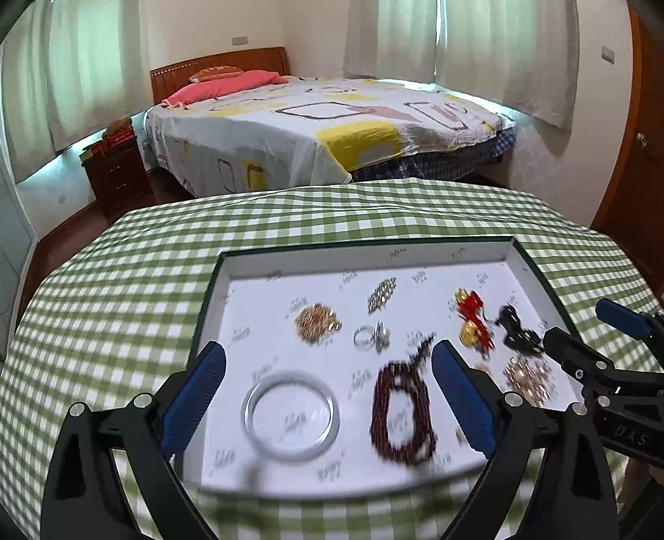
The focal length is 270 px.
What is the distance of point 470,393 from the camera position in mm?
75

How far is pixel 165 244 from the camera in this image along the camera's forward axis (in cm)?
31.8

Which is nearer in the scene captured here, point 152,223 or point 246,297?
point 246,297

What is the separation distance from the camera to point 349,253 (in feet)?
0.863

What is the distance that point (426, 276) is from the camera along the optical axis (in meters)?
0.268

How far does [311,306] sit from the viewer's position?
24.4 centimetres

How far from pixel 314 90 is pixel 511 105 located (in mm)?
1101

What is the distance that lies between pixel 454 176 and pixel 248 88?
160.5 centimetres

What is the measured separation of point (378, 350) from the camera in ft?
0.689

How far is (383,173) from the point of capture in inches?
21.89

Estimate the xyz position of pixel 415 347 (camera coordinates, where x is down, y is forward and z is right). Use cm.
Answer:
(6.5, 21.0, 7.0)

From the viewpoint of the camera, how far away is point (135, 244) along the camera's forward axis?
32.4 centimetres

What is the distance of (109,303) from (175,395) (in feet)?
0.932

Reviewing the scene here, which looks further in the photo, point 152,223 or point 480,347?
point 152,223

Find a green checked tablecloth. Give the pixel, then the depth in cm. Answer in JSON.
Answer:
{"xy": [112, 269], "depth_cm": 28.9}

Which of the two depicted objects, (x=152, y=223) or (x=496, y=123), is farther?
(x=496, y=123)

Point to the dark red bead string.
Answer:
[400,410]

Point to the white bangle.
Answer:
(291, 416)

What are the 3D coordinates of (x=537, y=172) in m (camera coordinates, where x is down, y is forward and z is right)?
(-0.593, 1.196, 1.255)

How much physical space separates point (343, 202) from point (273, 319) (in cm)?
23.8
